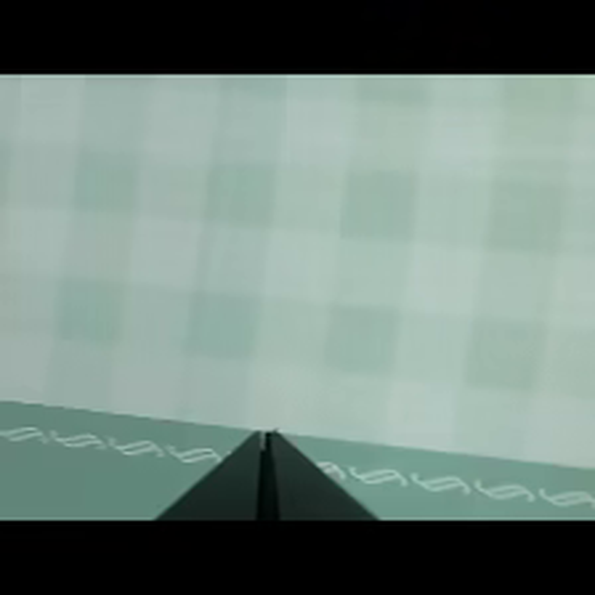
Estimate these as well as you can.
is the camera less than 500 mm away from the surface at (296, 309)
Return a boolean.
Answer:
True
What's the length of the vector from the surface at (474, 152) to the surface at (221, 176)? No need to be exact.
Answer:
160 mm
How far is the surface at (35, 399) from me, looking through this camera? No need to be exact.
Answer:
Around 408 mm.
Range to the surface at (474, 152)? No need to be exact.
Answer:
Maybe 379 mm.
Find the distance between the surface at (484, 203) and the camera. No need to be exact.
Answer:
I'd estimate 377 mm.
